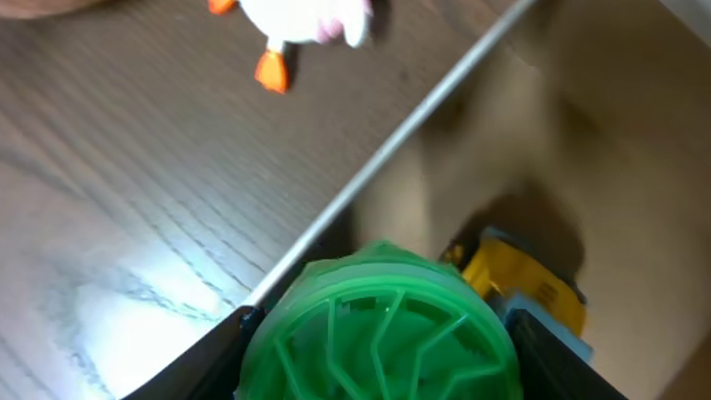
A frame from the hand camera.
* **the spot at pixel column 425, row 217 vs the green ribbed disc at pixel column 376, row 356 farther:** spot at pixel column 425, row 217
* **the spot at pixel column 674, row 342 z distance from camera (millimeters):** 221
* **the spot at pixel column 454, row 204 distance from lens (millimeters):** 221
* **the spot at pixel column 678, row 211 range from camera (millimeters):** 219
